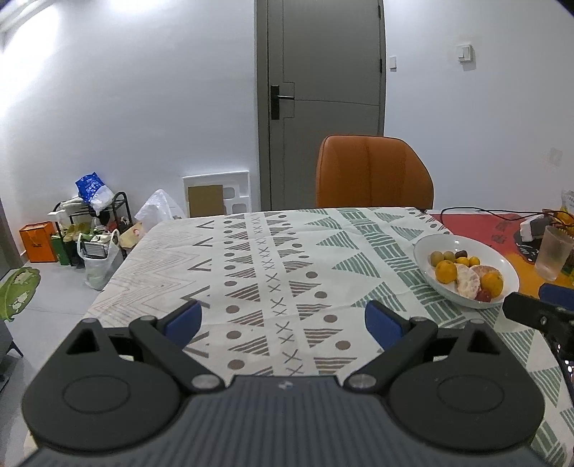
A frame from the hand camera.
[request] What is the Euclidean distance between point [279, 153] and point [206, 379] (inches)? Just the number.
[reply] 69.6
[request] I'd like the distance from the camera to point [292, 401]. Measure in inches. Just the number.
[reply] 2.1
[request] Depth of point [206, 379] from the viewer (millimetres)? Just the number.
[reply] 60
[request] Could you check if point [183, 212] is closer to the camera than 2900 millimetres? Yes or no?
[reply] yes
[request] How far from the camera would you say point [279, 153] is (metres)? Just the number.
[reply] 1.719
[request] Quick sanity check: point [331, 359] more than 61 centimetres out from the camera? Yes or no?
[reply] no
